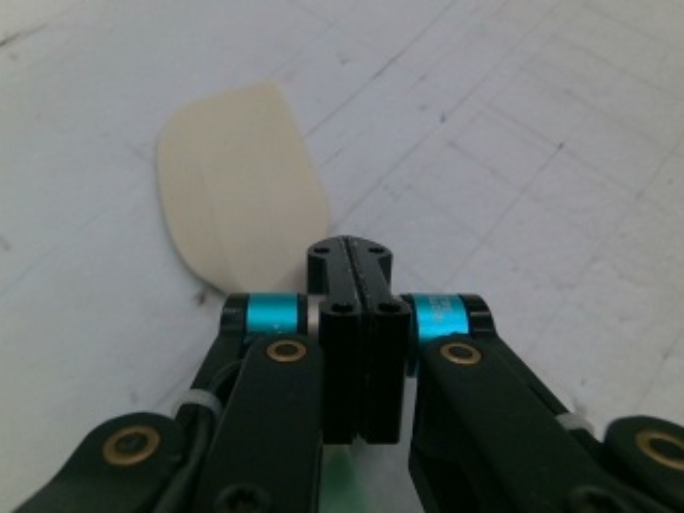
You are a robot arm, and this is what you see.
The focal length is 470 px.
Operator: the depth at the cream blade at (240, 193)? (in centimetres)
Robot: Approximately 12.5 centimetres.
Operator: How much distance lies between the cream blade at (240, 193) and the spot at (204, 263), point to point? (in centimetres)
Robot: I get 2.3 centimetres.
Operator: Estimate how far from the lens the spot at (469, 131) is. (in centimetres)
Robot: Estimated at 13.8 centimetres.
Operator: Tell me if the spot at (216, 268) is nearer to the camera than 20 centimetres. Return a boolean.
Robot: true
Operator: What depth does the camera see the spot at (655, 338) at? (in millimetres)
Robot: Depth: 114 millimetres.
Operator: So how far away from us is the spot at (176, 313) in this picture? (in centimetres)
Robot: I'd say 10.9 centimetres.
